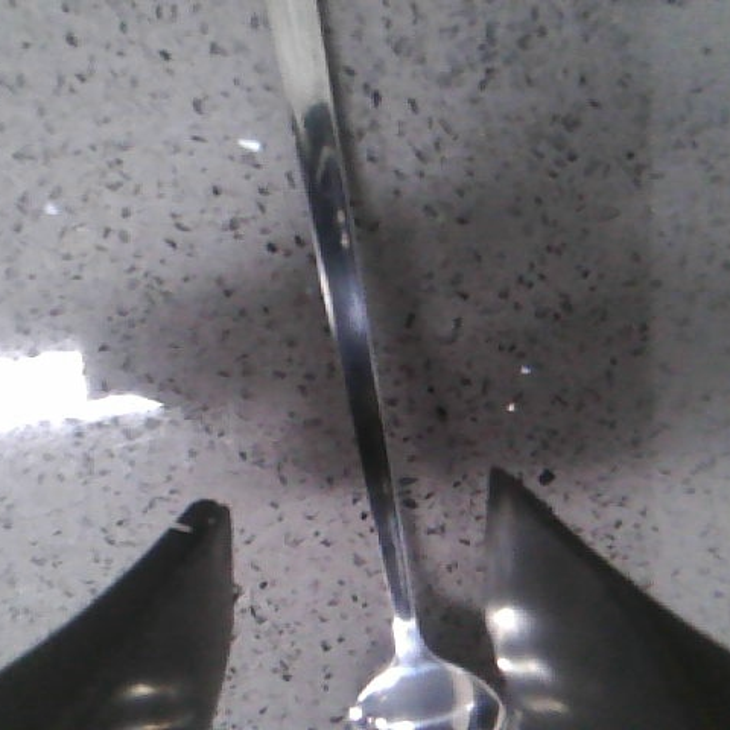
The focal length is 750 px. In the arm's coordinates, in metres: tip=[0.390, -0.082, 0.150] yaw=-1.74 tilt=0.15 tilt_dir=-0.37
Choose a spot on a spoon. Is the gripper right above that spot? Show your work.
Spoon: at (420, 692)
Going straight down, the gripper lands at: (360, 464)
Gap right in the picture ≈ 0.013 m
Gap up in the picture ≈ -0.056 m
Picture right, in the arm's axes = (cos(yaw), sin(yaw)) = (cos(-1.74), sin(-1.74)) = (-0.168, -0.986)
Picture up, in the arm's axes = (-sin(yaw), cos(yaw)) = (0.986, -0.168)
Move = gap right × picture right + gap up × picture up = 0.013 × (-0.168, -0.986) + (-0.056) × (0.986, -0.168) = (-0.057, -0.003) m
Goal = tip + move = (0.390, -0.082) + (-0.057, -0.003) = (0.333, -0.085) m
Length of the move = √((-0.057)² + (-0.003)²) = 0.057 m
Lined up (within 0.02 m)? 0.057 ≥ 0.02, so no
